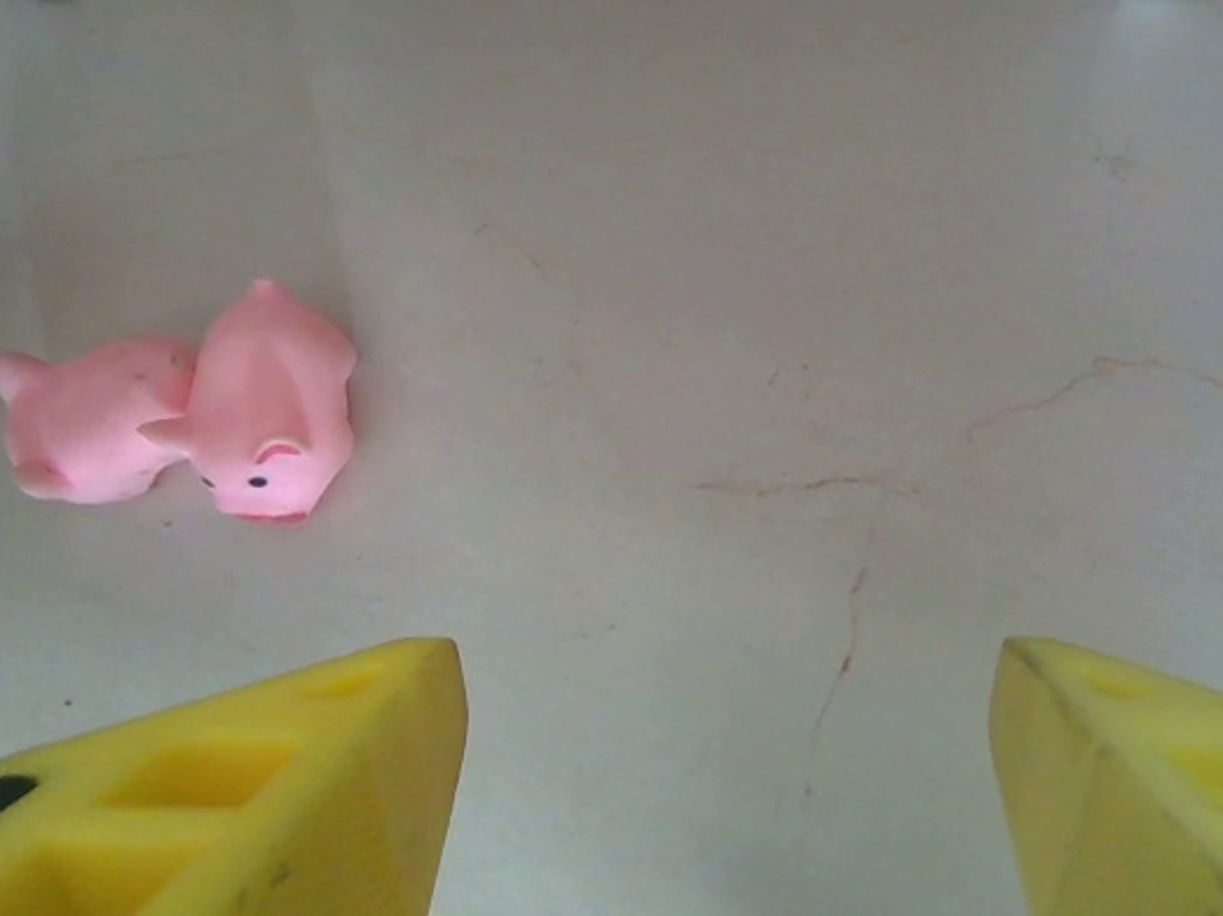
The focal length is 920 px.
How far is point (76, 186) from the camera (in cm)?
23.4
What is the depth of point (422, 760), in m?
0.083
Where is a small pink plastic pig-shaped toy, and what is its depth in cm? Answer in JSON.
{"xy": [265, 432], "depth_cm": 17.9}
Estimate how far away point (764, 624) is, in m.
0.178
